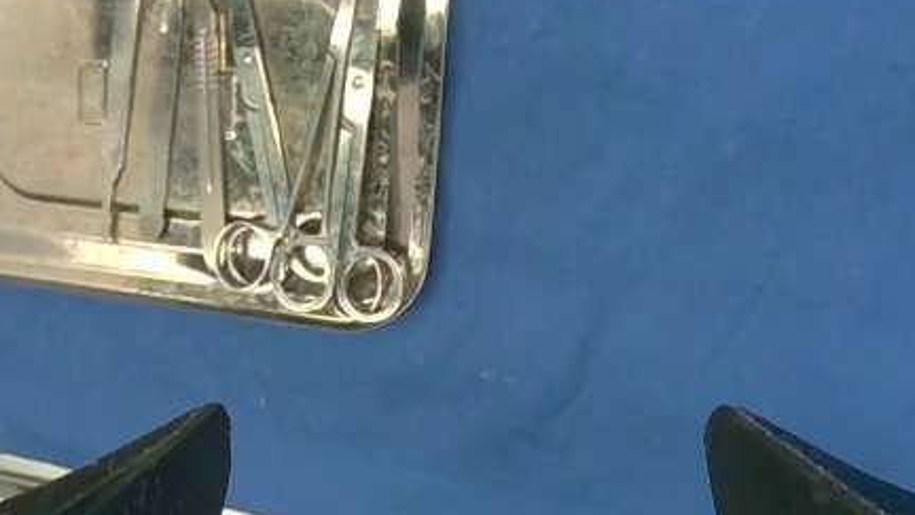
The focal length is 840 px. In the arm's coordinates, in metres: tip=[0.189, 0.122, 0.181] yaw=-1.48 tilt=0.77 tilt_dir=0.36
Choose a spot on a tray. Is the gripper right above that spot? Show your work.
Tray: pixel (13, 90)
Spot straight below the gripper: (584, 311)
Error right in the picture ≈ -0.244 m
Error up in the picture ≈ 0.089 m
Picture right, in the arm's axes = (cos(yaw), sin(yaw)) = (cos(-1.48), sin(-1.48)) = (0.091, -0.996)
Picture up, in the arm's axes = (-sin(yaw), cos(yaw)) = (0.996, 0.091)
Move = error right × picture right + error up × picture up = -0.244 × (0.091, -0.996) + 0.089 × (0.996, 0.091) = (0.066, 0.251) m
Goal = tip + move = (0.189, 0.122) + (0.066, 0.251) = (0.255, 0.373) m
Length of the move = √(0.066² + 0.251²) = 0.260 m
Lined up (within 0.02 m)? 0.260 ≥ 0.02, so no
